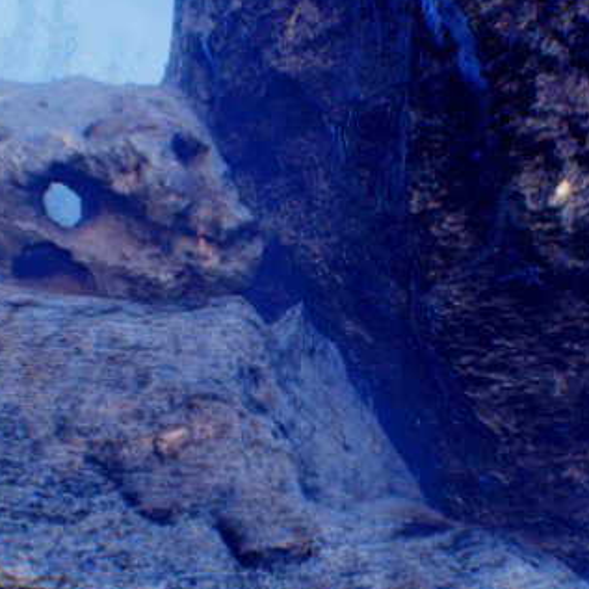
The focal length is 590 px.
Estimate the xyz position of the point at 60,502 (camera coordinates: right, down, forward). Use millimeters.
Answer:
(-1241, 1116, 3078)

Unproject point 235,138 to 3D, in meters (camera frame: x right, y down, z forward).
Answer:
(-0.57, -1.47, 5.91)

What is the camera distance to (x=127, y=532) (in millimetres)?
3073

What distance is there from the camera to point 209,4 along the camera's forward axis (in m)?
5.38

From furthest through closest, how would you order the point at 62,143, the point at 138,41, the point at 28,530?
the point at 138,41
the point at 62,143
the point at 28,530

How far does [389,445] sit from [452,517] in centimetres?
155

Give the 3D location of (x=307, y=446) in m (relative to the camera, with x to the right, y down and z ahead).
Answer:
(0.11, 1.23, 4.64)

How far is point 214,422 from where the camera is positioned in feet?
13.4

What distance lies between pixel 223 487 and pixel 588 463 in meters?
2.40

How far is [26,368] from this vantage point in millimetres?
3895

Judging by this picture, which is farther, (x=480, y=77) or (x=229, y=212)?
(x=229, y=212)

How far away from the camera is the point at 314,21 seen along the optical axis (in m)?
4.38

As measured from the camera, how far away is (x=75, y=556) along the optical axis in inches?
111

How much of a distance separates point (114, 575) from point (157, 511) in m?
0.55

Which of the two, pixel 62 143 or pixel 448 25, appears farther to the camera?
pixel 62 143

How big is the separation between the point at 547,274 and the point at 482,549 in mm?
2097

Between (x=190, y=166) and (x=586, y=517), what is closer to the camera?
(x=586, y=517)

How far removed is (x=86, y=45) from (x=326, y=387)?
67.2 metres

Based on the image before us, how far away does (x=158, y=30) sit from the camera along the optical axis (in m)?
59.1

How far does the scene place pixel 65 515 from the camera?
119 inches

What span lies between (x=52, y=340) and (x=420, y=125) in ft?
9.28

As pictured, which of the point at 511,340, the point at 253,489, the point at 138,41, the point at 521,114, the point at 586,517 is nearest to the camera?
the point at 521,114

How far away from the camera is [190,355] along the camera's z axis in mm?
4503
